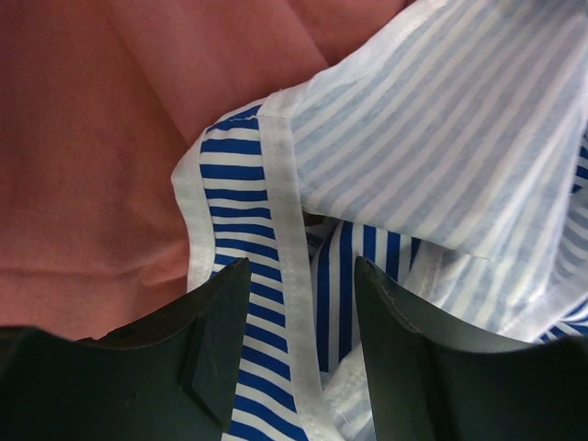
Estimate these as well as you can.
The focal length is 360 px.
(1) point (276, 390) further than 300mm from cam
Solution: no
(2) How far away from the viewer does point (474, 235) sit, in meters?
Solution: 0.120m, roughly.
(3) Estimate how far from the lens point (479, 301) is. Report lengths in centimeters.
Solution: Point (479, 301) sits about 14.0cm away.
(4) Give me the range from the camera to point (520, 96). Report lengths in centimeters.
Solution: It's about 13.9cm away.
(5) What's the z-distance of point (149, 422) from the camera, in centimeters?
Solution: Point (149, 422) sits about 6.1cm away.
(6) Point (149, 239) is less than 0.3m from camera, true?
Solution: yes
